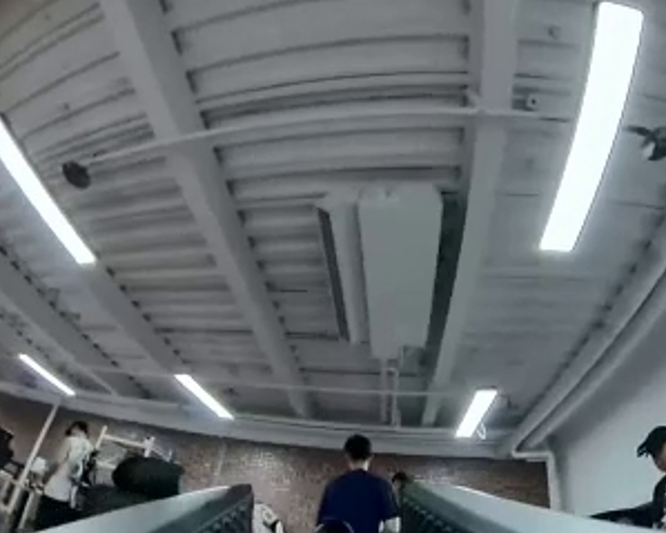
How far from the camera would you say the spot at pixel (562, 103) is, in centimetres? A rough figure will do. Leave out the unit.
172
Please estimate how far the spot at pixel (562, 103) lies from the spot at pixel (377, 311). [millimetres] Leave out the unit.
1864
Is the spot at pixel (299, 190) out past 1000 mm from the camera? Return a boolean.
True
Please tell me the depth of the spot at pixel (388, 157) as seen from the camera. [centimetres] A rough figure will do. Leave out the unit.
212
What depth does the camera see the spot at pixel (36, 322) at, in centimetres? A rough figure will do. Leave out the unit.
349
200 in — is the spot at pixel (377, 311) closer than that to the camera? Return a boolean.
True
